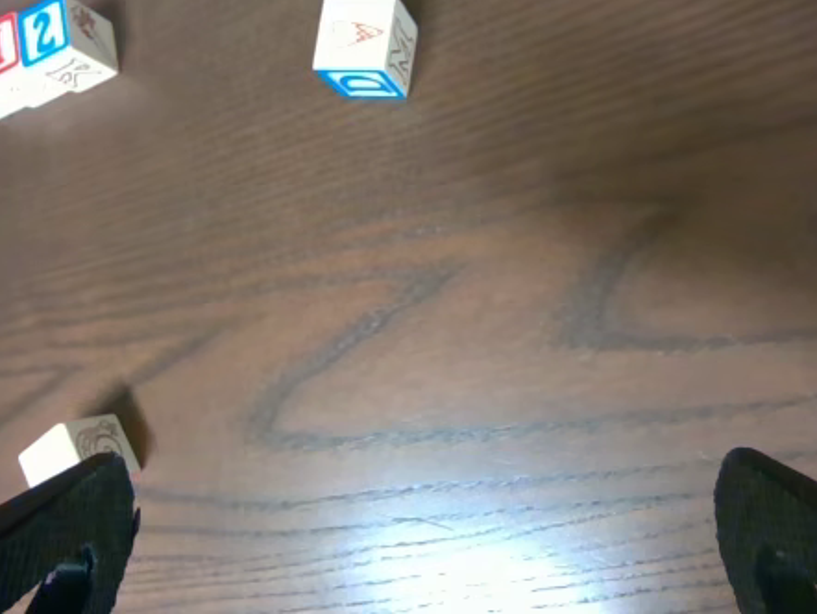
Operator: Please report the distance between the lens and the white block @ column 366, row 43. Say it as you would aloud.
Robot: nine inches
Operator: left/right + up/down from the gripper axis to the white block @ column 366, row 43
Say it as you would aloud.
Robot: left by one inch, then up by two inches
